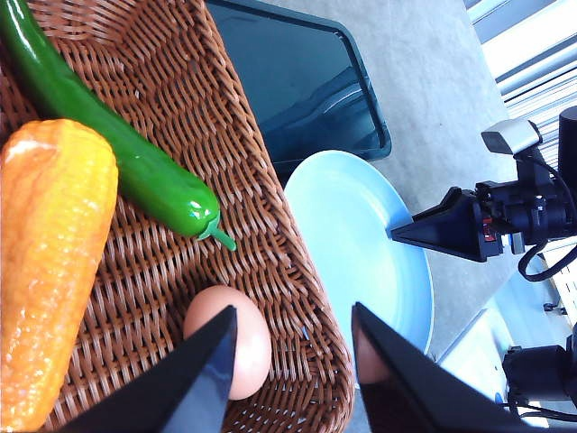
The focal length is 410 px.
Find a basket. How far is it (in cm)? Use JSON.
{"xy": [153, 59], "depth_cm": 25.9}
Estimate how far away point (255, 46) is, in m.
0.368
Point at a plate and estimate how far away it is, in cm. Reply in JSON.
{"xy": [347, 207], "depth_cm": 39.3}
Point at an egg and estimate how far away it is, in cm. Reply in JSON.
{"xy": [253, 351], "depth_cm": 21.3}
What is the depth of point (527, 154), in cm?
34.1
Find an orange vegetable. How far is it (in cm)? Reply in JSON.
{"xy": [59, 166], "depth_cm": 16.9}
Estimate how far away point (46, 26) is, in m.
0.229
